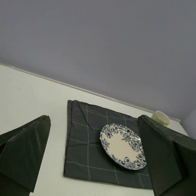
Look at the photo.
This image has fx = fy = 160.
Q: does the gripper need to shift right to line up with the cloth @ (85,151)
[1] No
[2] Yes
A: [1] No
Q: Does the TCP fall short of the cloth @ (85,151) after 20 centimetres along its heading?
[1] No
[2] Yes
A: [1] No
